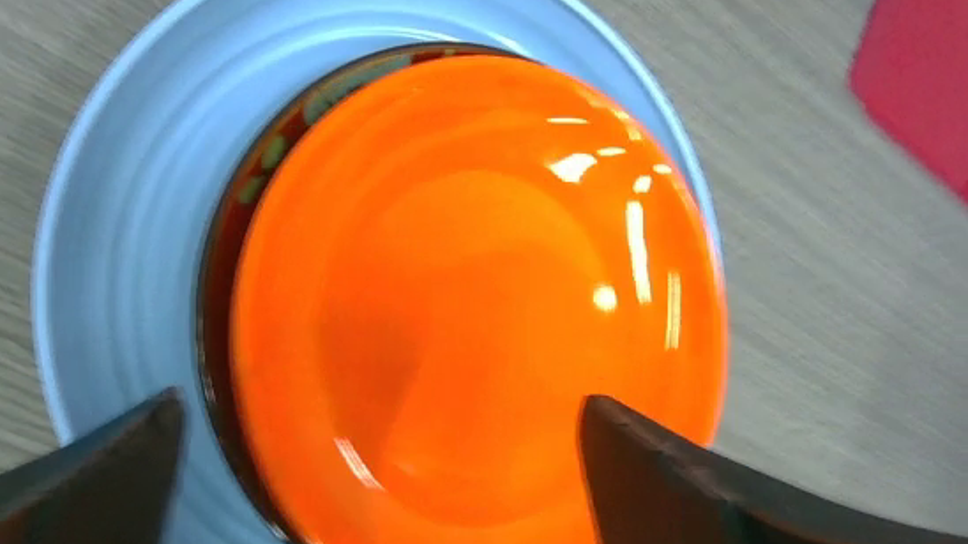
lateral move to align with the orange plate located at <474, 315> - 2.3 cm right
the light blue plate located at <129, 253> left or right of hand - left
